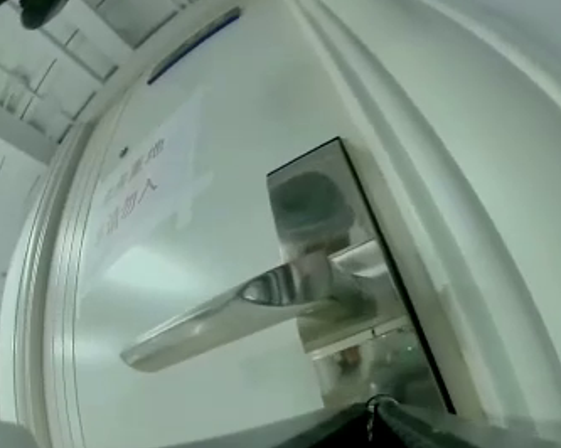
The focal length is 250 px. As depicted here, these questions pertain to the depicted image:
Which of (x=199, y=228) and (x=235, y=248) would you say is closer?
(x=235, y=248)

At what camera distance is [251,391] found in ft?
0.52

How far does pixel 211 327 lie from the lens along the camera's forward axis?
0.383 feet

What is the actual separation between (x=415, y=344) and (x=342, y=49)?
9.80 inches

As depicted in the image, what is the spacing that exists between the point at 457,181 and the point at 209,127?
1.021 ft

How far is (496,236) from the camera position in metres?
0.08

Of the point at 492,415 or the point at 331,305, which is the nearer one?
the point at 492,415

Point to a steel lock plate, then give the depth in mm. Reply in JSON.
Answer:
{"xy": [363, 277], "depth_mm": 138}

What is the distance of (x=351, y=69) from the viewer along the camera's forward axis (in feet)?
0.65

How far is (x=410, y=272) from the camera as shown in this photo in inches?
5.04

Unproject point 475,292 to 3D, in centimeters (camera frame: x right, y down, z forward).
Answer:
(8.2, 2.7, 8.4)

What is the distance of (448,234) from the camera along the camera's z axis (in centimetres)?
10.1

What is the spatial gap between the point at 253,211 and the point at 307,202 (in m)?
0.06

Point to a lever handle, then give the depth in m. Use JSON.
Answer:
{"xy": [214, 325], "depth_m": 0.116}

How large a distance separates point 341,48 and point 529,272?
0.24 m

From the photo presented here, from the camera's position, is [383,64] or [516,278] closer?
[516,278]

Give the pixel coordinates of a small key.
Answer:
(374,401)

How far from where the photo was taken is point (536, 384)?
0.168 ft

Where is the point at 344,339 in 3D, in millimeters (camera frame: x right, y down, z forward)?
(33, 64, 129)

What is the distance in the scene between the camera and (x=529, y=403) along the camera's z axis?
5.0cm
